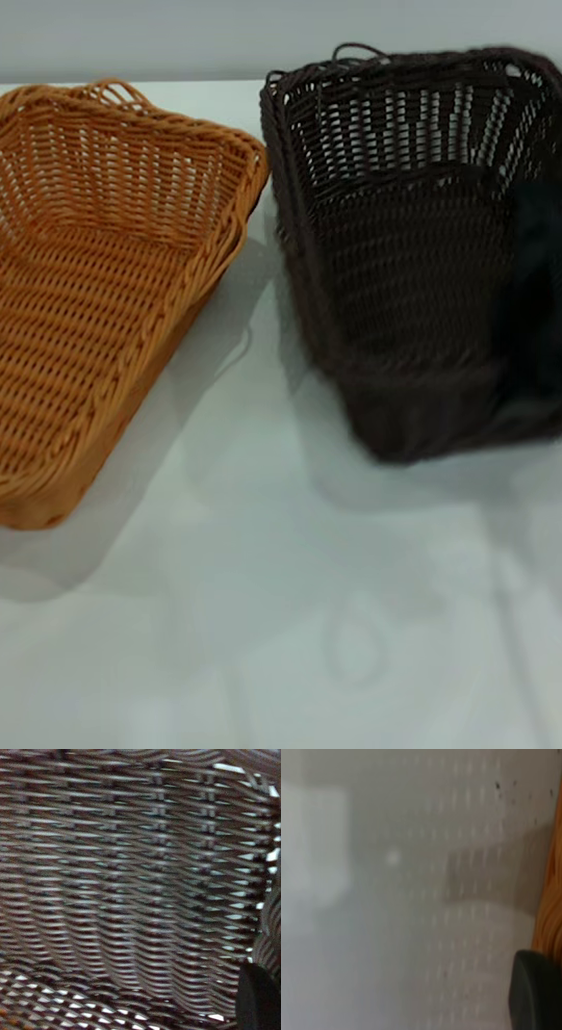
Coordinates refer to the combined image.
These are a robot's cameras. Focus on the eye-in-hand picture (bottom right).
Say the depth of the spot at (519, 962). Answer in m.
About 0.123 meters.
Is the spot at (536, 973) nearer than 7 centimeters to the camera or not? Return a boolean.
False
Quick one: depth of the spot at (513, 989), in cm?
About 12.9 centimeters.
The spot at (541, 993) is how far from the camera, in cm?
About 10.2 centimeters.
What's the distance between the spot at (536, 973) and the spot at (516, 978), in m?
About 0.012 meters.
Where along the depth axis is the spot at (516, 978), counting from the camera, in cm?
About 12.3 centimeters.
